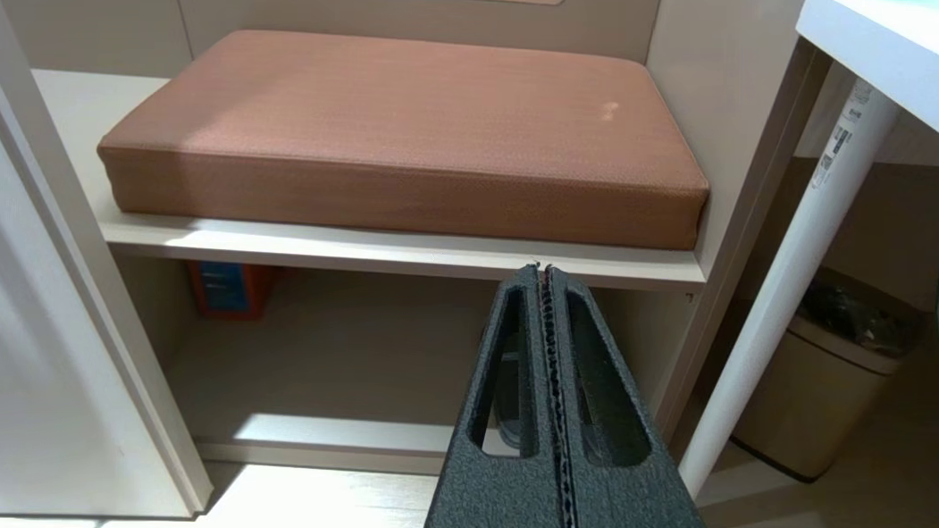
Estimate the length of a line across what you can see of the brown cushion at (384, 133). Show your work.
Physical span ≈ 66.0 cm
Endpoints: (126, 116), (692, 155)
Span in pixels = √((692 − 126)² + (155 − 116)²) = 567 px
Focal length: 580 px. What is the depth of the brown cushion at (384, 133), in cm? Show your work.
Depth = focal length × physical span ÷ span in pixels = 580 × 66.0 ÷ 567 = 67.5 cm
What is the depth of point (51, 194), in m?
0.507
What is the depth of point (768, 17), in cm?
52.6
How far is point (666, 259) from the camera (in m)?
0.673
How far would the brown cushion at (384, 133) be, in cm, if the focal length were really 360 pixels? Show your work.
Depth = focal length × physical span ÷ span in pixels = 360 × 66.0 ÷ 567 = 41.9 cm
